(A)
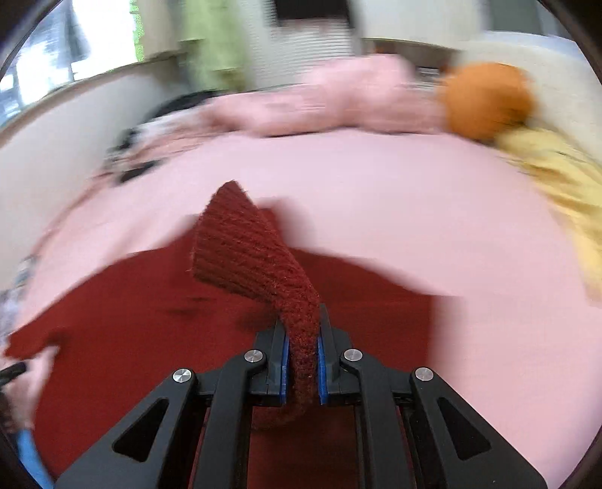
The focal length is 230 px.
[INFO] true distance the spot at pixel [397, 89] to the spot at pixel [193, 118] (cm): 77
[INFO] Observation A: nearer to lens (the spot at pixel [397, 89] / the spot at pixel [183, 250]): spot at pixel [183, 250]
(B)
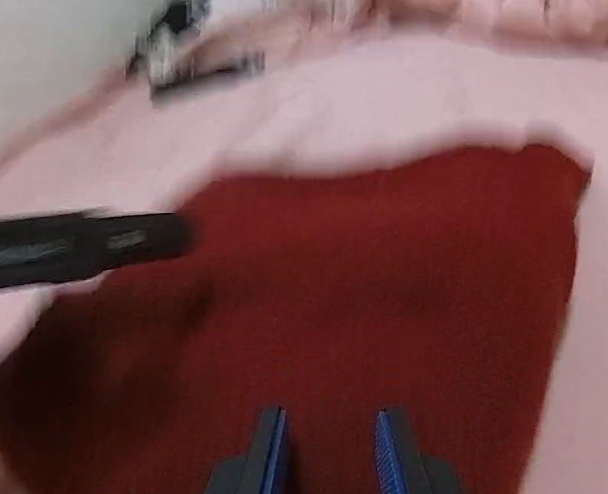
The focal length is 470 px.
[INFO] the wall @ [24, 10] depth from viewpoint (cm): 80
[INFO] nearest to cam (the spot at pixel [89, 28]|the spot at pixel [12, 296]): spot at pixel [12, 296]
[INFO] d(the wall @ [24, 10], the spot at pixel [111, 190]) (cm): 65
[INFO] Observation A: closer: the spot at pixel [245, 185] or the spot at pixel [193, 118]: spot at pixel [245, 185]
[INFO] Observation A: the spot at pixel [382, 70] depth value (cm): 48
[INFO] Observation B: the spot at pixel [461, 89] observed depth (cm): 51
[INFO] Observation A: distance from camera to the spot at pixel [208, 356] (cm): 19
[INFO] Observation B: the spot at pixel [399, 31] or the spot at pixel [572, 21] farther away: spot at pixel [399, 31]
